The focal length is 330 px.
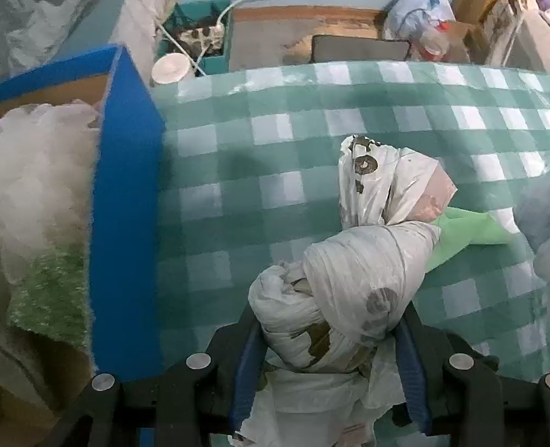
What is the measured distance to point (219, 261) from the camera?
0.262m

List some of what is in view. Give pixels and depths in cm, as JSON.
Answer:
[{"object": "knotted patterned bag", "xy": [346, 281], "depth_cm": 8.9}]

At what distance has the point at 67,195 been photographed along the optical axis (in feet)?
0.619

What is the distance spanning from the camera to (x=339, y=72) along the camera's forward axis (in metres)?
0.307

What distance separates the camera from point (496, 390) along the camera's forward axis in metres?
0.057

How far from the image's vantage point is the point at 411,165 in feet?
0.347

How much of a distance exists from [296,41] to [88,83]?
46.21 inches

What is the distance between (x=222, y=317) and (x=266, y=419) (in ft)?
0.514

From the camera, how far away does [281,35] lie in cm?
119.7

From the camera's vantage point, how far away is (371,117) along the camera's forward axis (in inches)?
11.56

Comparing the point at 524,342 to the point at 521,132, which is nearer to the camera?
the point at 524,342

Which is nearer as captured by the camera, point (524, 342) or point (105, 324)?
point (105, 324)

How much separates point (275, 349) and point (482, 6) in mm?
1369

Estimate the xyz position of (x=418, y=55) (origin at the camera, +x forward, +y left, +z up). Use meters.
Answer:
(0.992, -0.498, 0.606)

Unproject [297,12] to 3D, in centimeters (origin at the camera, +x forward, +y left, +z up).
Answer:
(118.4, -6.6, 88.3)

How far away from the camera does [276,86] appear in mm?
302

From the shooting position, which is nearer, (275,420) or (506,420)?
(506,420)

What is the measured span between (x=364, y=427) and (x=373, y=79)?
1.009 ft
